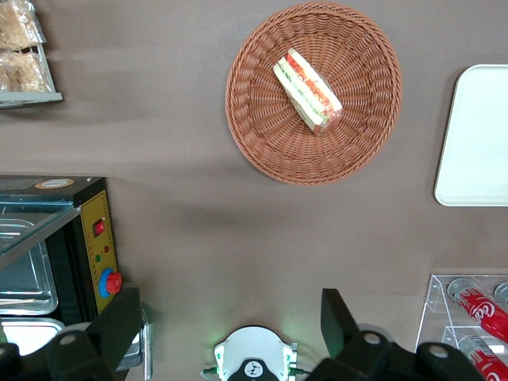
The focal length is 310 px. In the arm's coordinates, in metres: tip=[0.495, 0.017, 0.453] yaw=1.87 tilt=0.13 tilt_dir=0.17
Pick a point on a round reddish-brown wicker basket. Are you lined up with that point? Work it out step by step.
Round reddish-brown wicker basket: pixel (262, 135)
Going straight down, the gripper lands at: (251, 158)
Offset right in the image ~ 0.019 m
Offset up in the image ~ 0.036 m
Image right, in the arm's axes = (cos(yaw), sin(yaw)) = (cos(1.87), sin(1.87)) = (-0.295, 0.956)
Image up, in the arm's axes = (-sin(yaw), cos(yaw)) = (-0.956, -0.295)
Move = offset right * image right + offset up * image up = 0.019 * (-0.295, 0.956) + 0.036 * (-0.956, -0.295) = (-0.040, 0.008) m
Goal = tip + move = (0.495, 0.017) + (-0.040, 0.008) = (0.455, 0.025) m
Distance to move = sqrt((-0.040)**2 + 0.008**2) = 0.041 m
Lined up (within 0.02 m)? 0.041 >= 0.02, so no
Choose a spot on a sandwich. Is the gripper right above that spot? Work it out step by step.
Sandwich: pixel (308, 90)
Going straight down, the gripper lands at: (251, 158)
Offset right in the image ~ 0.089 m
Offset up in the image ~ 0.113 m
Image right, in the arm's axes = (cos(yaw), sin(yaw)) = (cos(1.87), sin(1.87)) = (-0.295, 0.956)
Image up, in the arm's axes = (-sin(yaw), cos(yaw)) = (-0.956, -0.295)
Move = offset right * image right + offset up * image up = 0.089 * (-0.295, 0.956) + 0.113 * (-0.956, -0.295) = (-0.134, 0.052) m
Goal = tip + move = (0.495, 0.017) + (-0.134, 0.052) = (0.361, 0.069) m
Distance to move = sqrt((-0.134)**2 + 0.052**2) = 0.144 m
Lined up (within 0.02 m)? 0.144 >= 0.02, so no
